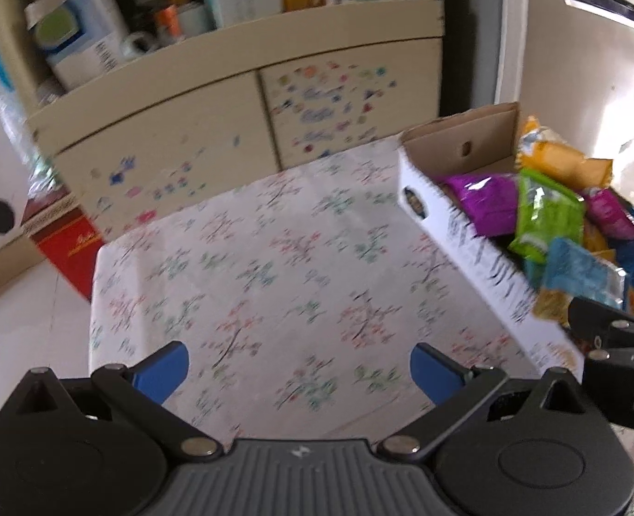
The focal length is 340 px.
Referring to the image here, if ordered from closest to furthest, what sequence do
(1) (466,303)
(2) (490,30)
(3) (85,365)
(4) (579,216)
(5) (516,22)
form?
(4) (579,216)
(1) (466,303)
(5) (516,22)
(2) (490,30)
(3) (85,365)

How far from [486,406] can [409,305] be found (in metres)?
0.216

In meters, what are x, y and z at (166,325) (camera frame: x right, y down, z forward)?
(-0.146, 0.066, 0.307)

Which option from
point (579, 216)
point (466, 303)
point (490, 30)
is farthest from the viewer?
point (490, 30)

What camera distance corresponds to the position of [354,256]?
1.097ft

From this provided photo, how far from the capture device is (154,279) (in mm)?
352

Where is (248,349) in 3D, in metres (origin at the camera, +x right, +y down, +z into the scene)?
(-0.058, 0.078, 0.282)

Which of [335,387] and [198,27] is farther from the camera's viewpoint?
[198,27]

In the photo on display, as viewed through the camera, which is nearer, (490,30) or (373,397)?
(373,397)

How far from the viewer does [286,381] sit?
258 mm

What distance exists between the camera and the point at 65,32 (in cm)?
23.2

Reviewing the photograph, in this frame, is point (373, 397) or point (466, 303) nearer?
point (373, 397)

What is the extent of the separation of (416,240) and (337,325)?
0.403ft

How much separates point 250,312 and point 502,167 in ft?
1.139

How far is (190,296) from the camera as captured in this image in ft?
1.081

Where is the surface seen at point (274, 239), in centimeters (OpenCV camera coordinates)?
(-4.6, -2.0, 36.7)

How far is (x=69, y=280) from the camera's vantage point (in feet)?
1.978

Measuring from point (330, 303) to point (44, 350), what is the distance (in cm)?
77.9

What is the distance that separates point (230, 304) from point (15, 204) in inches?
35.23

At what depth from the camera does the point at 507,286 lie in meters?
0.237

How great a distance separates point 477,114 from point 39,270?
1175 mm

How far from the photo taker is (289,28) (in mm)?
322

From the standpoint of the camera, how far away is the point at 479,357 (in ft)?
0.810
